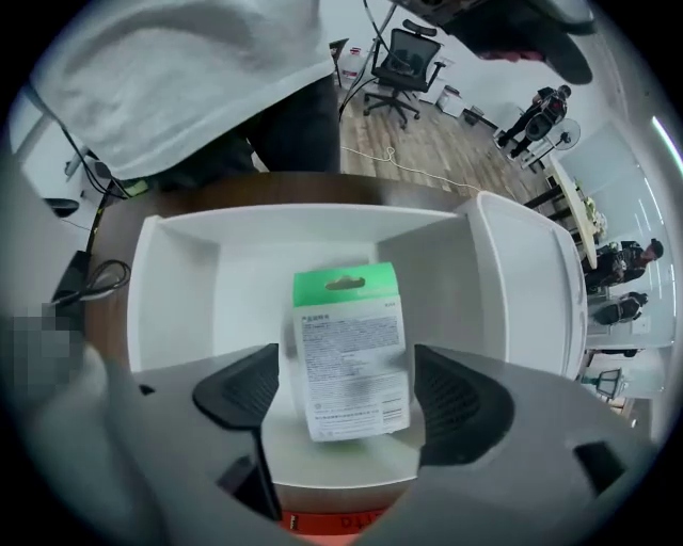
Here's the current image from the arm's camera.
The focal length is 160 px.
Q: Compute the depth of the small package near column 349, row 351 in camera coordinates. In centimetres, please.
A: Roughly 9.4 centimetres from the viewpoint.
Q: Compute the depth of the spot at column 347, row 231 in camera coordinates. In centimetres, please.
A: Roughly 11.7 centimetres from the viewpoint.
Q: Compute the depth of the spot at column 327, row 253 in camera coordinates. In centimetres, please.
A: Roughly 14.3 centimetres from the viewpoint.
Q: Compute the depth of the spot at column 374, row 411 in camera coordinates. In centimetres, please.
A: Roughly 8.7 centimetres from the viewpoint.
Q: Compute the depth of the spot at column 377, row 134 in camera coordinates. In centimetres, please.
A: Roughly 121.9 centimetres from the viewpoint.
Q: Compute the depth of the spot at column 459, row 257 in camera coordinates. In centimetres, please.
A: Roughly 9.0 centimetres from the viewpoint.
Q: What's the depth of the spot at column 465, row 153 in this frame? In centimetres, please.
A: About 136.2 centimetres from the camera.
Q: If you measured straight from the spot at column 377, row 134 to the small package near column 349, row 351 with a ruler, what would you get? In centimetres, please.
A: Roughly 173.8 centimetres.
